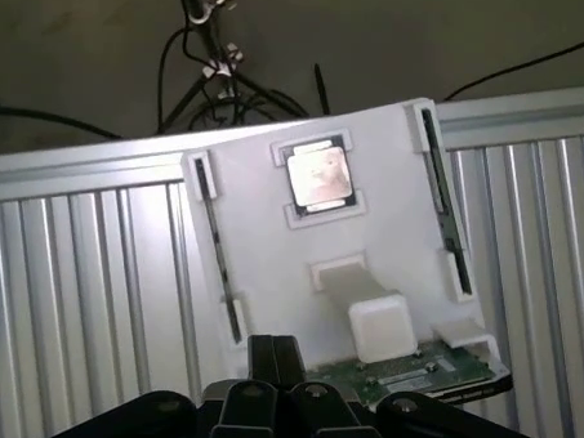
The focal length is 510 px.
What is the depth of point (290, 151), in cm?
37.6
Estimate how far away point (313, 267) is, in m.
0.379
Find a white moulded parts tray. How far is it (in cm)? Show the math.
Location: (328, 220)
Edge pixels: (212, 304), (460, 243)
Size in the image = sqrt((460 - 212)^2 + (304 - 243)^2) = 255 px
Physical size: about 18.7 cm
Distance = focal length * physical size / size in the image = 510 * 18.7 / 255 = 37.4 cm
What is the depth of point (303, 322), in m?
0.379
